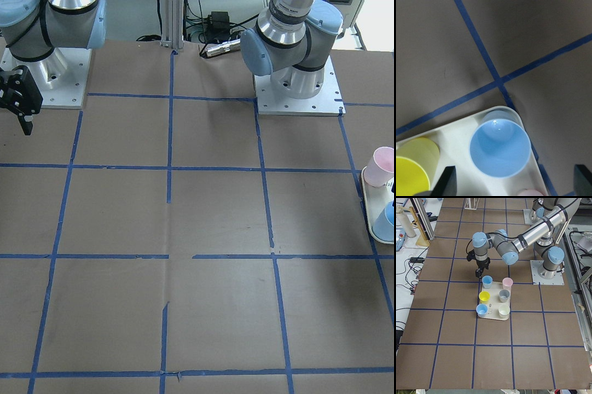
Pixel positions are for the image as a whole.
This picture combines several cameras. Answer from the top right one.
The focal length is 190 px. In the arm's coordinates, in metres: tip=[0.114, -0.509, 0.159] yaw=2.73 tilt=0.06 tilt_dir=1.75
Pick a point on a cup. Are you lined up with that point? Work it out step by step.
Cup: pixel (499, 149)
Where the gripper would land: (504, 121)
Offset right in the image ≈ -0.009 m
Offset up in the image ≈ -0.041 m
Image right, in the arm's axes = (cos(yaw), sin(yaw)) = (cos(2.73), sin(2.73)) = (-0.916, 0.400)
Image up, in the arm's axes = (-sin(yaw), cos(yaw)) = (-0.400, -0.916)
Move = offset right × image right + offset up × image up = -0.009 × (-0.916, 0.400) + (-0.041) × (-0.400, -0.916) = (0.025, 0.034) m
New position = tip + move = (0.114, -0.509) + (0.025, 0.034) = (0.139, -0.475) m
Distance to move = √(0.025² + 0.034²) = 0.042 m
Lined up (within 0.02 m)? 0.042 ≥ 0.02, so no
